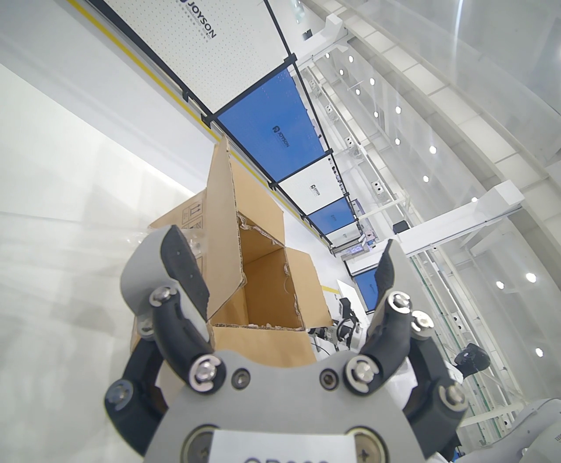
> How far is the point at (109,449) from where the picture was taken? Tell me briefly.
I'd estimate 22.2 cm.
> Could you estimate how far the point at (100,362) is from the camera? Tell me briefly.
The depth is 25.9 cm.
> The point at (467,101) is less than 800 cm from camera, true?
Yes
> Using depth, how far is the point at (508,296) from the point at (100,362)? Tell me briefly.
Approximately 778.2 cm.
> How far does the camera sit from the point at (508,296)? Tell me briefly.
About 495.0 cm.
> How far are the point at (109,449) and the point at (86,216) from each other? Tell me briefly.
Estimated: 32.3 cm.
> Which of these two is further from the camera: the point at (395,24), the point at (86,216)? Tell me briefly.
The point at (395,24) is further.
